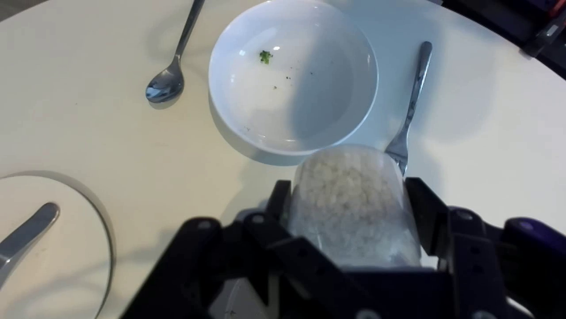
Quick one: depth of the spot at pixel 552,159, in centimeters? about 37.6 cm
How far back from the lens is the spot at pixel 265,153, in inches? about 14.9 in
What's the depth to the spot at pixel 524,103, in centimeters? about 39.0 cm
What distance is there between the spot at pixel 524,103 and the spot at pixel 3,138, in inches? about 24.5 in
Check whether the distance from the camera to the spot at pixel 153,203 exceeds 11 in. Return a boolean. true
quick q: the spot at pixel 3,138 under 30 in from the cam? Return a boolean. true
